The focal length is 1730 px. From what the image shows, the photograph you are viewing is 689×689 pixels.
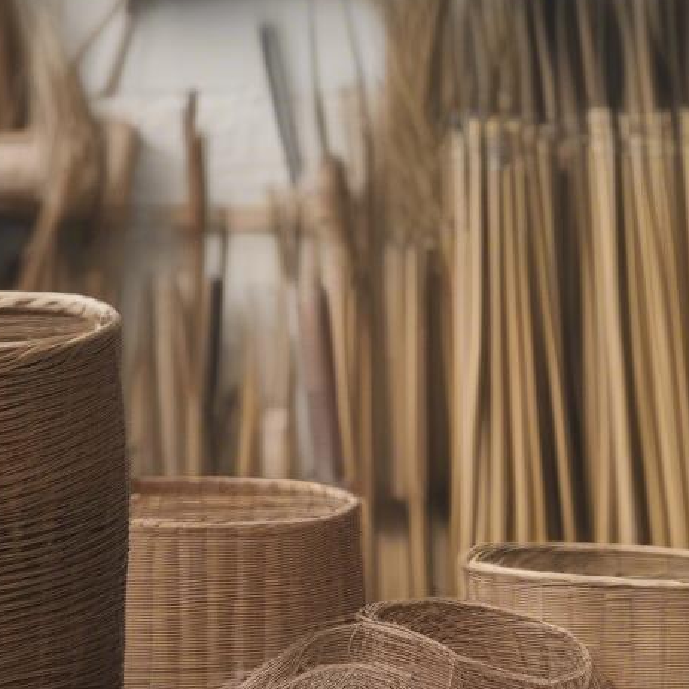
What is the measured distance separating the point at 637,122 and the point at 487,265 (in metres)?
0.34

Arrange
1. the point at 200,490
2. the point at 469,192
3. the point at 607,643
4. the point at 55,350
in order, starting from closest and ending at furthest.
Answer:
1. the point at 55,350
2. the point at 607,643
3. the point at 200,490
4. the point at 469,192

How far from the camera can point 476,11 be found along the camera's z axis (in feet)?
9.35

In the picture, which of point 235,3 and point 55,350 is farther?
point 235,3

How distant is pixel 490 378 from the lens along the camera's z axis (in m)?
2.71

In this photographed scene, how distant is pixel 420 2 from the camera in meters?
2.82

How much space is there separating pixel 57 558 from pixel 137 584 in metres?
0.48

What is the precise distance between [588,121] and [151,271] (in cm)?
74

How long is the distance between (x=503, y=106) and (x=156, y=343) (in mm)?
663

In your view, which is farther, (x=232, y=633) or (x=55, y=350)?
(x=232, y=633)

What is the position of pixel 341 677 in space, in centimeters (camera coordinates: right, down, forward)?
(0, 25, 127)

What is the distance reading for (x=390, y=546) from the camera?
2765 mm

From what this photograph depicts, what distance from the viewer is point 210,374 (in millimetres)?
2756

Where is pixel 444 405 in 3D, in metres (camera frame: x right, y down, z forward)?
(0.16, 0.10, 2.81)

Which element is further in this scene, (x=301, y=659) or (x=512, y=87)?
(x=512, y=87)

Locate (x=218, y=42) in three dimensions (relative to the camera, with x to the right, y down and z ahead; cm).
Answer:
(-21, -49, 286)

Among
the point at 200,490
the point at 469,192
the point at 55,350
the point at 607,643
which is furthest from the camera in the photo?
the point at 469,192

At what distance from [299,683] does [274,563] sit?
36cm

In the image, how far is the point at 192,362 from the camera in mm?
2730

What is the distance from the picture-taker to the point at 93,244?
8.93 ft

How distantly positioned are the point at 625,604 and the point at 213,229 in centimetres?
147

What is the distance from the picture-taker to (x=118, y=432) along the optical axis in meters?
1.28

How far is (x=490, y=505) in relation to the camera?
8.75 feet
